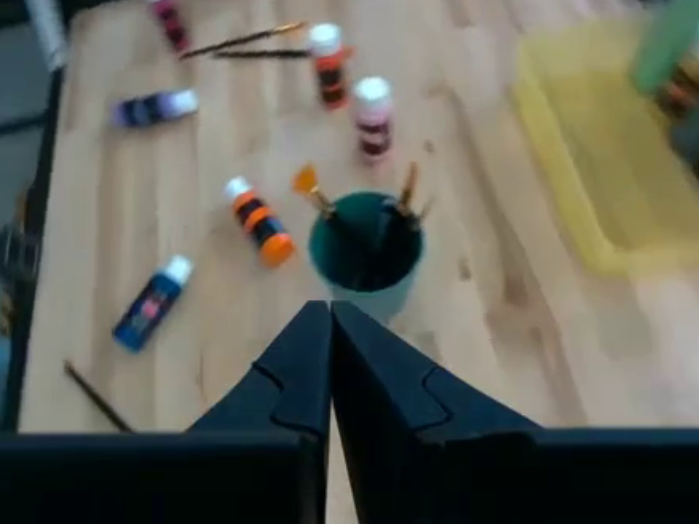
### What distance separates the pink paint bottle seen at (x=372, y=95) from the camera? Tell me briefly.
Somewhere near 18.8 inches.

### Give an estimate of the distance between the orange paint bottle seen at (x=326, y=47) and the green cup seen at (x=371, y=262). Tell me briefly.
Best guess: 9.3 inches.

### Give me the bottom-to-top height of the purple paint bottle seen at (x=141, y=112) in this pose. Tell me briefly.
It's 1.2 inches tall.

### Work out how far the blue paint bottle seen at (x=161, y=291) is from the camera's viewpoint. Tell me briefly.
About 19.7 inches from the camera.

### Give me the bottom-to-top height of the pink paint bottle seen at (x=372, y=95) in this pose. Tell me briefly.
I'd say 3.9 inches.

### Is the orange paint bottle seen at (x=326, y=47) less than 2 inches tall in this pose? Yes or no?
No.

